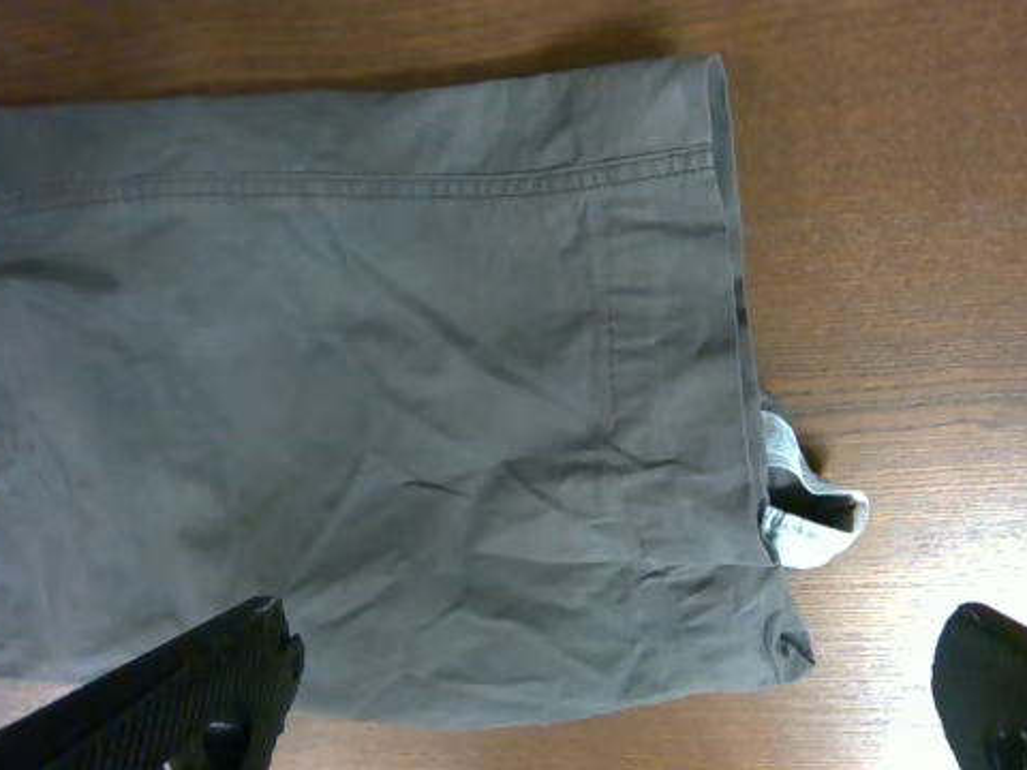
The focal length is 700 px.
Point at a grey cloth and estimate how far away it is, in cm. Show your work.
Position in the image: (347, 381)
Opposite edges: (332, 95), (378, 716)
Size in the image = sqrt((378 - 332)^2 + (716 - 95)^2) = 623 px
Physical size: about 30.4 cm
Depth = focal length * physical size / size in the image = 700 * 30.4 / 623 = 34.2 cm
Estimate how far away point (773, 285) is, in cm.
30.8
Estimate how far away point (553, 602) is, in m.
0.336
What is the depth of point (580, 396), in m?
0.323
